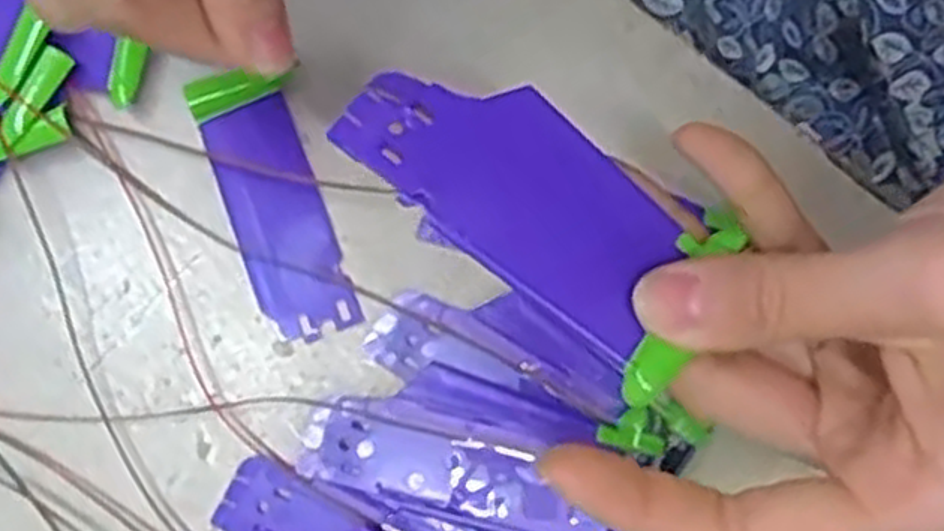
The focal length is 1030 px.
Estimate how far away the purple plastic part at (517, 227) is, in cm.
22.4
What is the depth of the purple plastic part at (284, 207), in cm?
29.2
